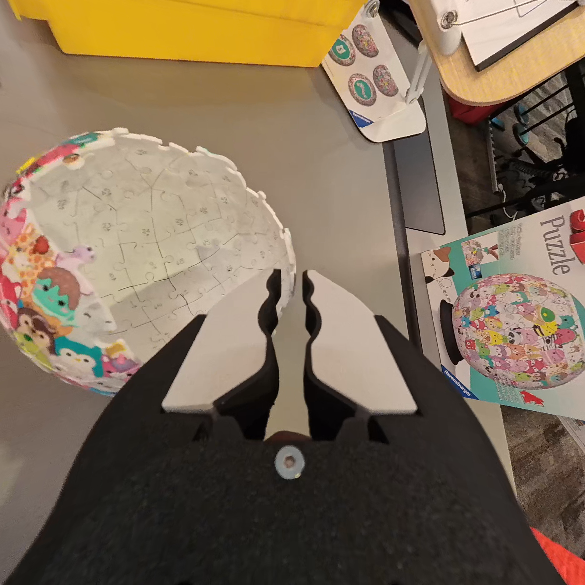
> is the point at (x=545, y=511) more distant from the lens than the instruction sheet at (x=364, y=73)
Yes
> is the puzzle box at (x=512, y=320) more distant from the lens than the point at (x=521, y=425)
No
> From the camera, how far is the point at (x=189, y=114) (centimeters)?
Somewhere near 22.6 centimeters.
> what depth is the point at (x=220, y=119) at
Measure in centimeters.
Roughly 23.9 centimeters from the viewpoint.
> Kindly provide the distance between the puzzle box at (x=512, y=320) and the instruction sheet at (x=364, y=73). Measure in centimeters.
Somewhere around 36.5 centimeters.
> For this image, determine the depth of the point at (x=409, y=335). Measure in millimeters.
Roughly 309 millimeters from the viewpoint.
